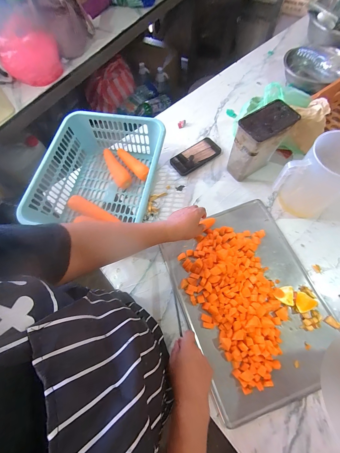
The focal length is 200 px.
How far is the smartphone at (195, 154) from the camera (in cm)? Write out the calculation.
Edges: (174, 169), (216, 144)
Physical span parallel to the image plane ≈ 16.8 cm
Span in the image = √((216 - 174)² + (169 - 144)²) = 49 px
Distance = focal length × physical span / span in the image = 200 × 16.8 / 49 = 68.6 cm
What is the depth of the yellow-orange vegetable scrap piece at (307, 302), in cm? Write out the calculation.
Edges: (295, 302), (317, 302)
Physical span parallel to the image plane ≈ 5.5 cm
Span in the image = 317 - 295 = 22 px
Distance = focal length × physical span / span in the image = 200 × 5.5 / 22 = 50.0 cm
